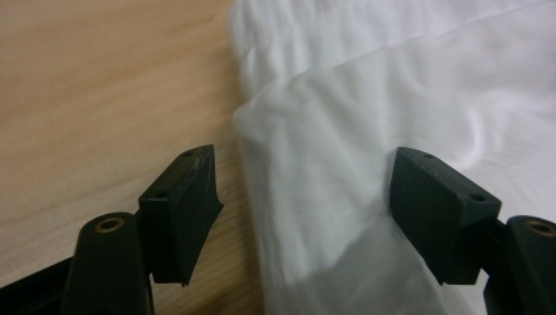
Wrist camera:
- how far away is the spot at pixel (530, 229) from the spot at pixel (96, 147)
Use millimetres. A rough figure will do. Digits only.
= 138
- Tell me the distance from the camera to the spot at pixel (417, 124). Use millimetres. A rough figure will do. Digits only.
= 129
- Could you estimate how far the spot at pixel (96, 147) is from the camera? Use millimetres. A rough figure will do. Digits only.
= 112
